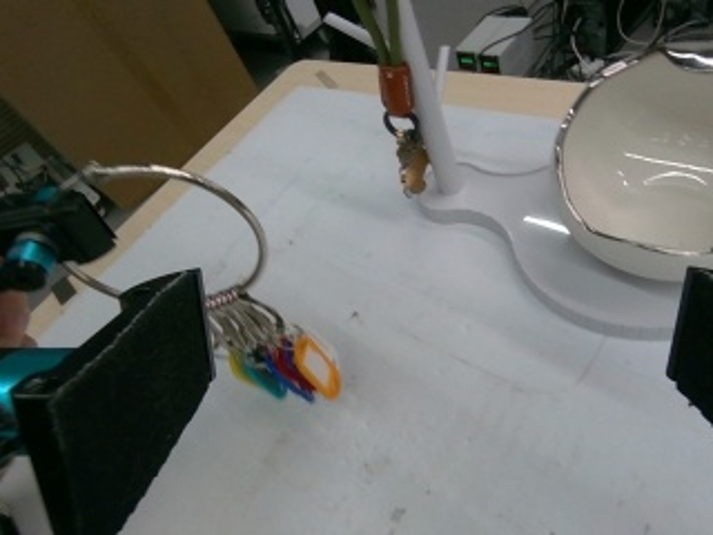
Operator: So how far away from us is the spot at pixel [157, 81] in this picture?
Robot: Looks like 175.1 cm.
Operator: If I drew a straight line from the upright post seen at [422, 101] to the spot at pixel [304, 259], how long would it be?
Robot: Just about 17.4 cm.
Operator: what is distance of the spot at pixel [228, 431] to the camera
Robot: The camera is 35.1 cm from the spot at pixel [228, 431].
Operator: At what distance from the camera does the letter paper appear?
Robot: I can't tell, because I don't see any letter paper.
